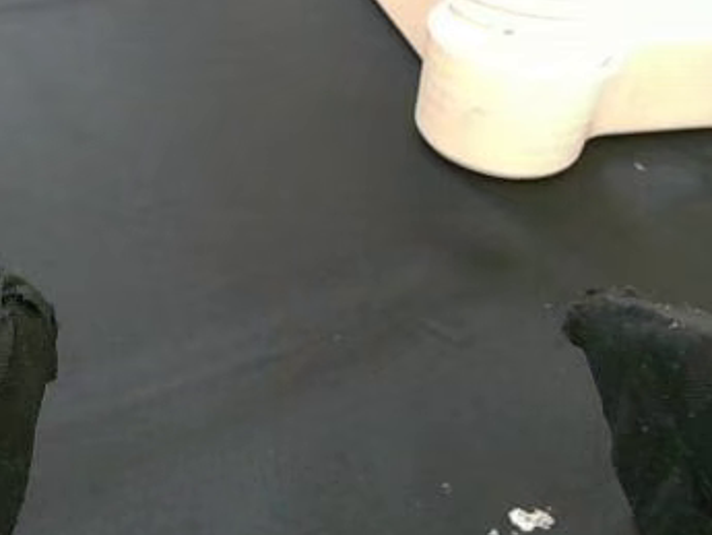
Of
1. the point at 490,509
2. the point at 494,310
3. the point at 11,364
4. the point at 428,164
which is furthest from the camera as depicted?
the point at 428,164

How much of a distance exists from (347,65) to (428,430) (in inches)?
6.55

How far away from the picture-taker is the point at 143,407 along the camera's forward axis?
0.595 feet

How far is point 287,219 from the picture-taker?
9.34 inches

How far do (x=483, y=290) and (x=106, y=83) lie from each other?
15.0cm

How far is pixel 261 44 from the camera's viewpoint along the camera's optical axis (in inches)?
12.37

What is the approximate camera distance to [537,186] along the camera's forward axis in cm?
26.3

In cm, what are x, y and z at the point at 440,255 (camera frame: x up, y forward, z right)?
(0.3, 23.3, 2.3)

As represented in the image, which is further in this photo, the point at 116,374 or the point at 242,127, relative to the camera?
the point at 242,127

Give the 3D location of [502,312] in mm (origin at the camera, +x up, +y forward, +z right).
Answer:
(-12, 219, 37)

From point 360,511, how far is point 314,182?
0.111 m

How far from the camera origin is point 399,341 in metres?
0.207

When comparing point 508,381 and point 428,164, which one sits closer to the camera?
point 508,381

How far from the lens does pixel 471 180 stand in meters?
0.262

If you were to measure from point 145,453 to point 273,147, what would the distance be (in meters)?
0.120

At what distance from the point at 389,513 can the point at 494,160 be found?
0.126m

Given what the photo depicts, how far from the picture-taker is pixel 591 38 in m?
0.245

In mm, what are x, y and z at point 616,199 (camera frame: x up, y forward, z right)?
(21, 265, 79)

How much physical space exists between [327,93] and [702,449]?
22.6cm

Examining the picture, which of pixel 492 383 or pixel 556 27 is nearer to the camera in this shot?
pixel 492 383

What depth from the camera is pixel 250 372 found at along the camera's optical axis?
19.3cm

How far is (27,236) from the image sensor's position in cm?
21.7

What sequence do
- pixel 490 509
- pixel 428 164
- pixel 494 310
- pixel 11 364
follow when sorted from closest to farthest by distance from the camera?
pixel 11 364, pixel 490 509, pixel 494 310, pixel 428 164
